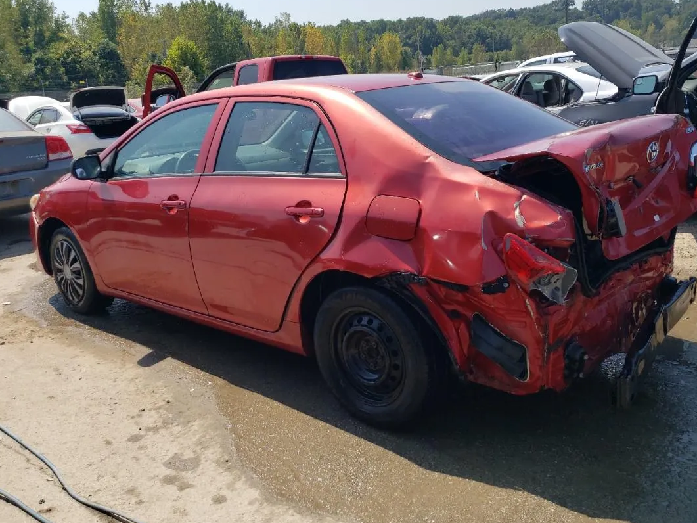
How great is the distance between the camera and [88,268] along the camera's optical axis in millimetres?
5076

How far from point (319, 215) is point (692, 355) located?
240cm

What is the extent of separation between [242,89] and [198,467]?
2.10m

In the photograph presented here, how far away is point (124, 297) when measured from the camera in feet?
15.9

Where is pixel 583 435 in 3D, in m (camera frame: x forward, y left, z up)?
(3.28, -1.10, -0.82)

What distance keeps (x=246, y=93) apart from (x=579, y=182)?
200 cm

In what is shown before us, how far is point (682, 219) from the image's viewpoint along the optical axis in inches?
135

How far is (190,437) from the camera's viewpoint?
11.7 feet

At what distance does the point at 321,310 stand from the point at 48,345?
2459 millimetres

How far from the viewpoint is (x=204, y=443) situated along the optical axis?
137 inches

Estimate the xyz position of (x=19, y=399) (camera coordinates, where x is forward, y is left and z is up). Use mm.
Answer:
(4076, 1909, -797)

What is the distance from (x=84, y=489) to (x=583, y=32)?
5.98 meters

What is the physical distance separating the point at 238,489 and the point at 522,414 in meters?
1.44

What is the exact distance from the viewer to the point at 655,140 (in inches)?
127

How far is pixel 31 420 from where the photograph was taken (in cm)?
382

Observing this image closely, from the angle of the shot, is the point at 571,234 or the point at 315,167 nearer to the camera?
the point at 571,234

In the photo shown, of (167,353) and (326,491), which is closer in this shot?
(326,491)

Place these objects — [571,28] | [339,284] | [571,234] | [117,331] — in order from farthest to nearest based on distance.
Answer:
1. [571,28]
2. [117,331]
3. [339,284]
4. [571,234]

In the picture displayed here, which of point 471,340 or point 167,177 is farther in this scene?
point 167,177

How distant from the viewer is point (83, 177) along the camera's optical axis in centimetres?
472

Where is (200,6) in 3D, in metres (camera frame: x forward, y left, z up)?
(74.20, 15.93, 27.33)

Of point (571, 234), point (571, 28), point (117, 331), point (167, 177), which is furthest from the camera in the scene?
point (571, 28)

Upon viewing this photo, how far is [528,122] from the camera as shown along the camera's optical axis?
3812mm
